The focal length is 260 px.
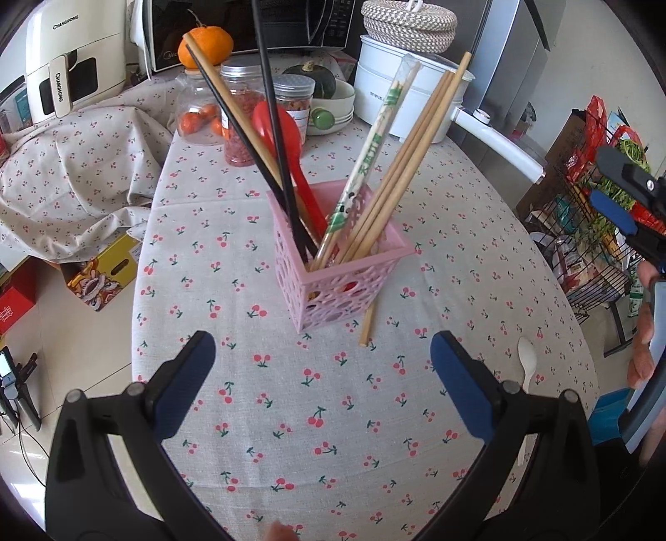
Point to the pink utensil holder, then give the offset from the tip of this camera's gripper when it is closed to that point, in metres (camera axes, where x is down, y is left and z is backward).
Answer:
(343, 269), offset (-0.030, -0.012, -0.011)

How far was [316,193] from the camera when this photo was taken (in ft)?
0.598

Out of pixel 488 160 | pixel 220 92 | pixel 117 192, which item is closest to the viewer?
pixel 220 92

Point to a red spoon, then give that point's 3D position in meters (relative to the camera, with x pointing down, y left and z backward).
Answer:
[290,133], at (-0.079, 0.019, -0.144)

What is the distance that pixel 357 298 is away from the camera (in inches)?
7.83

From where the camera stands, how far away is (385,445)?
16.7 centimetres

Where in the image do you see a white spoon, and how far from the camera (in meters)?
[525,362], 0.216 meters

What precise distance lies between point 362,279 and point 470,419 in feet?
0.386

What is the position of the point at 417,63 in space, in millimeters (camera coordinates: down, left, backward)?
(-147, -71, -138)

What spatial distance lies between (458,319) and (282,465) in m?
0.222

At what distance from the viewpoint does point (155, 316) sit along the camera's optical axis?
19.9 cm

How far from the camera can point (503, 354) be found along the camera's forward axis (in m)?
0.223

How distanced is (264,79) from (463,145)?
658 mm

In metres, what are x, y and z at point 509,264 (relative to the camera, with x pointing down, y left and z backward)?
(0.004, -0.277, -0.304)

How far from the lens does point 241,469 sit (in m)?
0.141

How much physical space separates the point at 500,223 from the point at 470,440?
1.119 feet

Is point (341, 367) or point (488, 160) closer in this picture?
point (341, 367)

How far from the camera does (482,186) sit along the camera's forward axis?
16.12 inches

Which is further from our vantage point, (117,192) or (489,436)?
(117,192)

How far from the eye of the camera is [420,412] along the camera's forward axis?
185 millimetres
